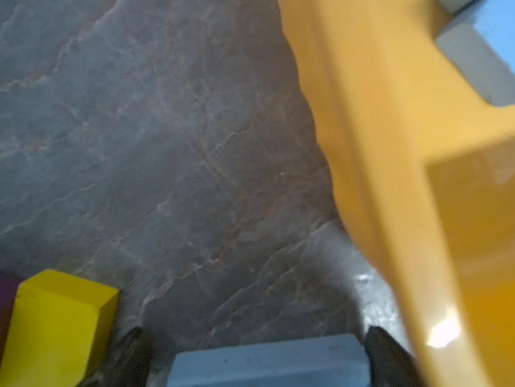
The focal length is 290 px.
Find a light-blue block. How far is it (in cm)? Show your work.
Pixel: (300, 382)
Endpoints: (167, 380), (369, 380)
Size in pixels = 369 - 167 = 202 px
True size ≈ 5.8 cm
Depth = focal length × true size / size in pixels = 290 × 5.8 / 202 = 8.3 cm
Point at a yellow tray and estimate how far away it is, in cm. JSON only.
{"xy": [509, 212], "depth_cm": 9.7}
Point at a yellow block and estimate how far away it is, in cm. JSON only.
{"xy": [65, 308], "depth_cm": 8.4}
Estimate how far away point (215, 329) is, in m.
0.098
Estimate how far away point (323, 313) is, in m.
0.099
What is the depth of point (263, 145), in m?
0.096
